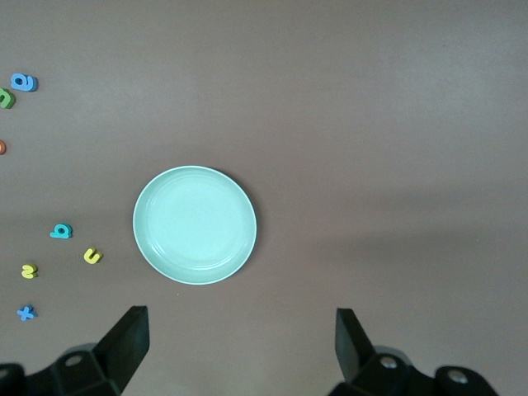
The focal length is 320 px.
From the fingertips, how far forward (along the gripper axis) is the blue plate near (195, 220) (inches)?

approx. 14.4 inches

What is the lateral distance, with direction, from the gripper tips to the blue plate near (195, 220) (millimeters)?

left by 103 millimeters

